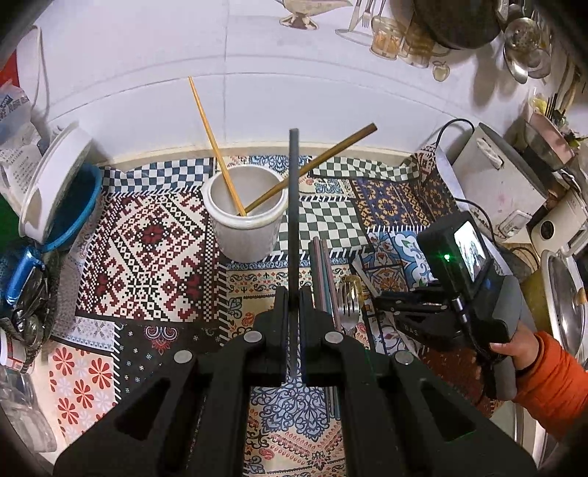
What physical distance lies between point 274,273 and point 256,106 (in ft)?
0.853

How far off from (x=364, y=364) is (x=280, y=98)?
14.30 inches

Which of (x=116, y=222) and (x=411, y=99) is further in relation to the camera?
(x=411, y=99)

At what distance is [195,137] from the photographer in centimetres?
33.3

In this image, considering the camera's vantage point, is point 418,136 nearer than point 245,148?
No

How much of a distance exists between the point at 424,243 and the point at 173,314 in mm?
271

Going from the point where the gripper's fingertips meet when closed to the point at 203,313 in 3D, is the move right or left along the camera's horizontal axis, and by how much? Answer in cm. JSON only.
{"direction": "left", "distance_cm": 10.5}

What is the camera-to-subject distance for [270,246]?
10.85 inches

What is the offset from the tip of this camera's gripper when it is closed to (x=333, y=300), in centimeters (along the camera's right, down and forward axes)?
(4.8, 4.5, 13.9)

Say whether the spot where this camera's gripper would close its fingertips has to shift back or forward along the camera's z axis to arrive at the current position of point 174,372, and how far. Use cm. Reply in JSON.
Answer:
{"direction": "back", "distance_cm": 7.4}

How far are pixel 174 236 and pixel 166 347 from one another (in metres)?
0.152

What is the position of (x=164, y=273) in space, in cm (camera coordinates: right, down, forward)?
(-16.7, 4.8, 25.3)

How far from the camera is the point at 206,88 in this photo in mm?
267

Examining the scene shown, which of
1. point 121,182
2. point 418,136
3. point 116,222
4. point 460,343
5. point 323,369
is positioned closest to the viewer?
point 323,369

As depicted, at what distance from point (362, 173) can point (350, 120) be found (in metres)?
0.109

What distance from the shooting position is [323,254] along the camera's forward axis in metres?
0.307

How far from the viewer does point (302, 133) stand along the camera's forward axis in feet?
1.232

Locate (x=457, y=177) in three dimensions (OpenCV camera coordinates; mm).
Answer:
(376, -136, 411)

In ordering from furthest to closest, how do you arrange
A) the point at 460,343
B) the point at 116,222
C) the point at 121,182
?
the point at 121,182 > the point at 116,222 > the point at 460,343

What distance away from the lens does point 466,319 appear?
0.129 metres

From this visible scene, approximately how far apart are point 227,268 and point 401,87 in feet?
1.381

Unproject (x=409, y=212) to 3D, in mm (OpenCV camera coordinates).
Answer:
(222, -47, 394)

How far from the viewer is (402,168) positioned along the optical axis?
43.4 cm

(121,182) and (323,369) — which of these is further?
(121,182)

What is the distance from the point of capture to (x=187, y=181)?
34.5 centimetres

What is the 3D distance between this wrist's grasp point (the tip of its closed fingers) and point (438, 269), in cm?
11.7

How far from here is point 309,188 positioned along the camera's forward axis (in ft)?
1.251
